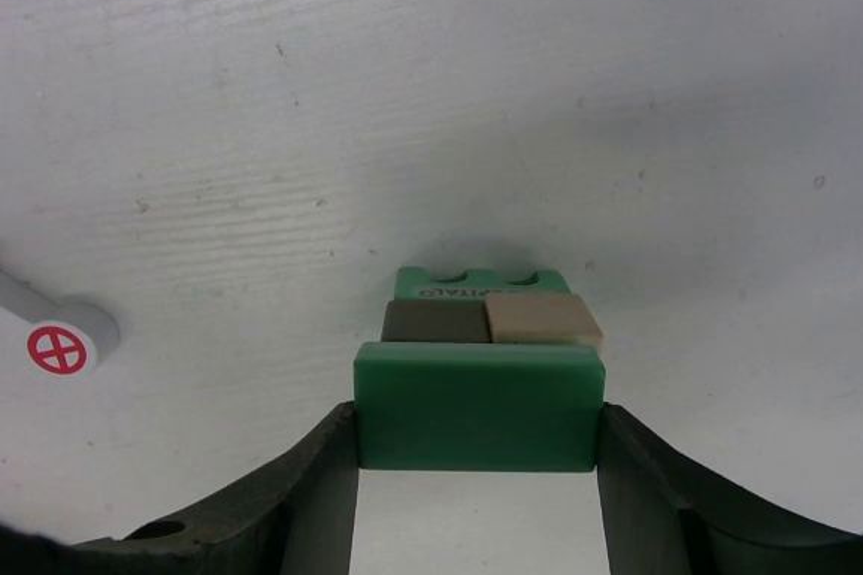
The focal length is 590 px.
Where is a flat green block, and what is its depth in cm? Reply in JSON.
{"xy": [478, 406], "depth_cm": 13.6}
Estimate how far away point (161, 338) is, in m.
0.207
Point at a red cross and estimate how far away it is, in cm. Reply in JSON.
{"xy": [60, 350], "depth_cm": 19.0}
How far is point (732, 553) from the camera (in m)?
0.064
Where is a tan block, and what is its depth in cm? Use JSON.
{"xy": [547, 318], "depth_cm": 16.2}
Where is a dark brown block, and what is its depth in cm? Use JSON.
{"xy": [435, 321], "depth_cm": 15.9}
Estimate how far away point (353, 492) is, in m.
0.130
